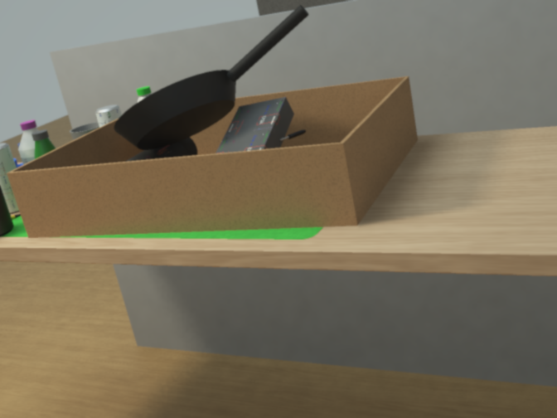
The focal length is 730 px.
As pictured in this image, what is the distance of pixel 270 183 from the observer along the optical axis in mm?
1046

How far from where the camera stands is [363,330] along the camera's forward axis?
77.44 inches

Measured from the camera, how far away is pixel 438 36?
5.183 ft

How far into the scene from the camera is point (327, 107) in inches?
54.90

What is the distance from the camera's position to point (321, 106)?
139.9 centimetres

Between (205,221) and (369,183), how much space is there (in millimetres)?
252

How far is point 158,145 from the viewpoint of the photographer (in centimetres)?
136.0

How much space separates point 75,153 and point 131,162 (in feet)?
0.999

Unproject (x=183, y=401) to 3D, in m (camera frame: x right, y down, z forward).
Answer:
(-0.264, 0.536, 2.034)

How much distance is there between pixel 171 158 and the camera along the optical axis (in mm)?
1093

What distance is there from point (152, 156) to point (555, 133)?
70.6 centimetres

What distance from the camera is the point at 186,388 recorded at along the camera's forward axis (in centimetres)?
209.6

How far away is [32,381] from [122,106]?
0.941 meters

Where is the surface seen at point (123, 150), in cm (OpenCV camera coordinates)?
(-32.2, -12.2, 152.1)

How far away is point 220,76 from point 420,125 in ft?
1.967

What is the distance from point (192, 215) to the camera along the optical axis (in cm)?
111.8

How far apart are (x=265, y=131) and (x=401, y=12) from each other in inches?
22.23

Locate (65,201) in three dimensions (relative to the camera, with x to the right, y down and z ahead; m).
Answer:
(-0.352, -0.013, 1.205)
